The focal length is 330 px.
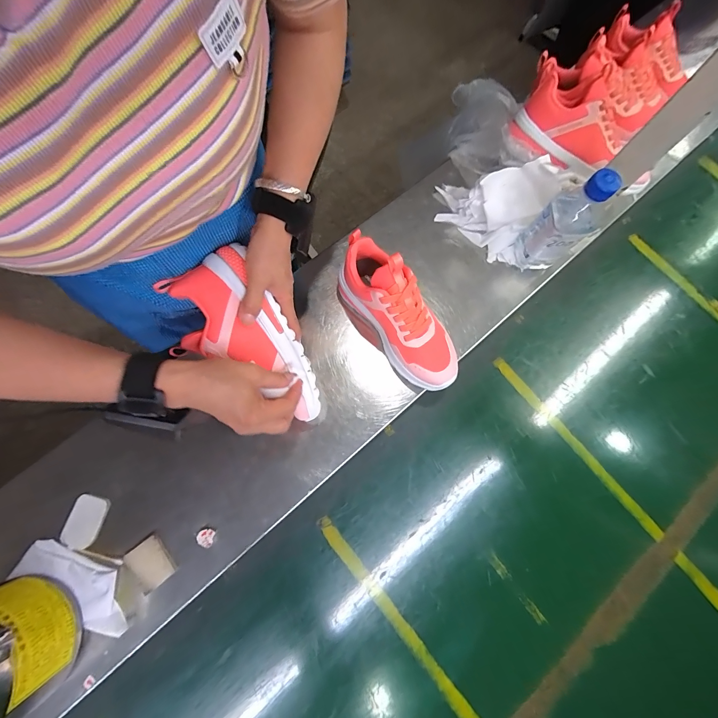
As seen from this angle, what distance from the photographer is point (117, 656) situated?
0.382m

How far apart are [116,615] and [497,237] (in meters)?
0.729

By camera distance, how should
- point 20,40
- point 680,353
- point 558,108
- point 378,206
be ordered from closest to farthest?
point 20,40 < point 558,108 < point 680,353 < point 378,206

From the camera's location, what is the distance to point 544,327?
52.4 centimetres

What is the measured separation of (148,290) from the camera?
0.366 metres

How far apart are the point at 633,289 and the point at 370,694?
0.708 meters

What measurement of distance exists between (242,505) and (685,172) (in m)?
0.960

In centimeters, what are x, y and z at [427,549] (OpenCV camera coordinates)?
(9.3, 25.8, 44.4)

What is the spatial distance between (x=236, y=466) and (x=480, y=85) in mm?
772

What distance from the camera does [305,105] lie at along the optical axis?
0.981 feet

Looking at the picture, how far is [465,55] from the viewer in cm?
155.5

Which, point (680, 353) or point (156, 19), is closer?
point (156, 19)

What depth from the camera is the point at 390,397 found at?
0.466m

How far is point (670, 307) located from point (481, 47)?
1725mm

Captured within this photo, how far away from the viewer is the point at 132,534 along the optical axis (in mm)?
411

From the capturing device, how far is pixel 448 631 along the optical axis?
42.3cm

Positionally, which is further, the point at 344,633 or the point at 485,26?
the point at 485,26

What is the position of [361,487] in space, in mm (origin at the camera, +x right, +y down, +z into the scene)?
(4, 181, 462)

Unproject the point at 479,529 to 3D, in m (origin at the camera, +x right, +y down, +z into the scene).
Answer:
(0.167, 0.237, 0.453)

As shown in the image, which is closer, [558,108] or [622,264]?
[558,108]

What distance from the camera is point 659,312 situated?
53.9 cm

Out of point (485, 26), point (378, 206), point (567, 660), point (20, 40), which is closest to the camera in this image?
point (20, 40)

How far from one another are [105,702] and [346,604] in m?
0.303
